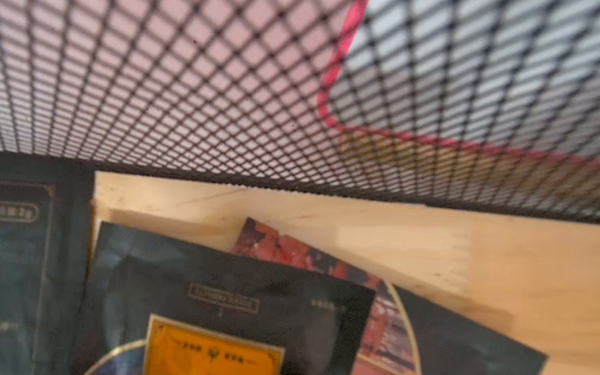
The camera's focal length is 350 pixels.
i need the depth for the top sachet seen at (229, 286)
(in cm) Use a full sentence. The picture puts the top sachet seen at (229, 286) at a depth of 9 cm.
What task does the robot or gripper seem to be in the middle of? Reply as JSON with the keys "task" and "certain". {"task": "possibly handling or sorting the flat dark packets beside the mesh container", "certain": false}
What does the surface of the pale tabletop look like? It is a light tan, wood-like surface with faint grain.
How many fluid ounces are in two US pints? Two US pints equal 32 US fluid ounces.
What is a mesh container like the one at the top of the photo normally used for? Holding or organising small items
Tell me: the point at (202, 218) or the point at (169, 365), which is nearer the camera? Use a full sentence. Of the point at (169, 365) and the point at (202, 218), the one nearer the lens is the point at (169, 365).
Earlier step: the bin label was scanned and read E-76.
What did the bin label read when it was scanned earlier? E-76
